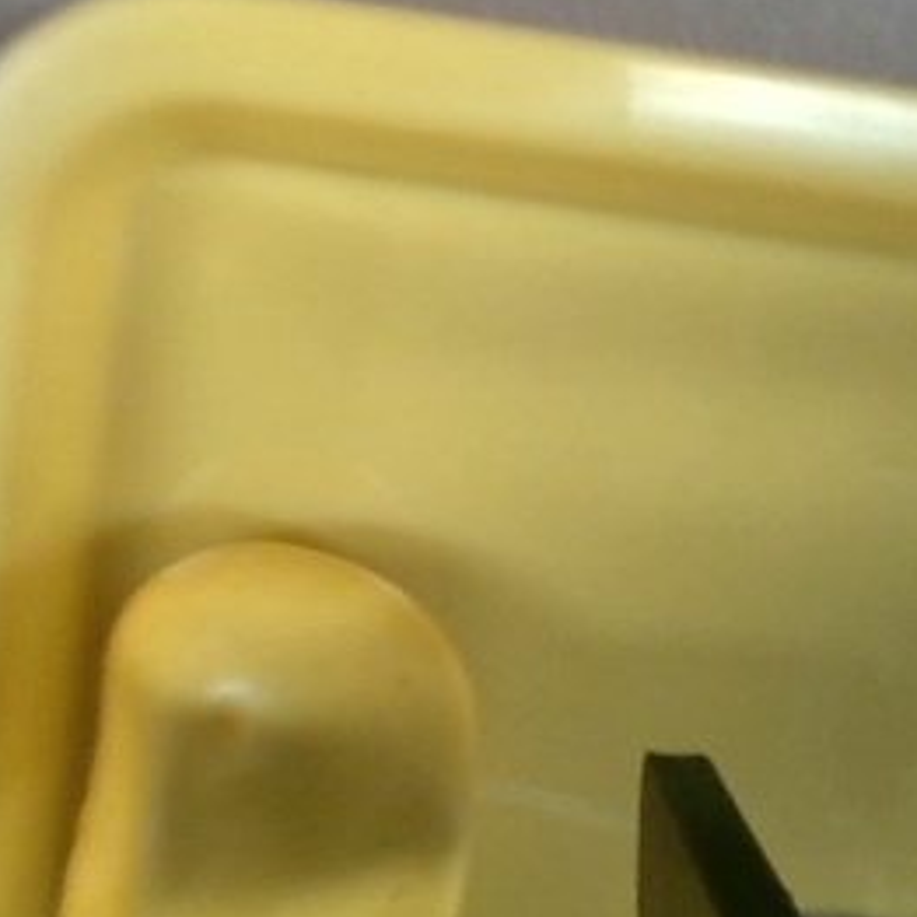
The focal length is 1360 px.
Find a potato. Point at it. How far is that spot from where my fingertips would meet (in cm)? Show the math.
Where the fingertips would meet: at (244, 842), depth ~ 16.4 cm
Potato: at (257, 880), depth ~ 19.2 cm
Ahead = object depth - fingertip depth = 19.2 - 16.4 = 2.8 cm
Right of the fingertips ~ 0.0 cm
Down from the fingertips ~ 1.6 cm
Total distance = sqrt(ahead**2 + right**2 + down**2) = sqrt(2.8**2 + 0.0**2 + 1.6**2) = 3.2 cm
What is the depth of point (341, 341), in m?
0.204
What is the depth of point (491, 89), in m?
0.182
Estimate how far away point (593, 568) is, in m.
0.211
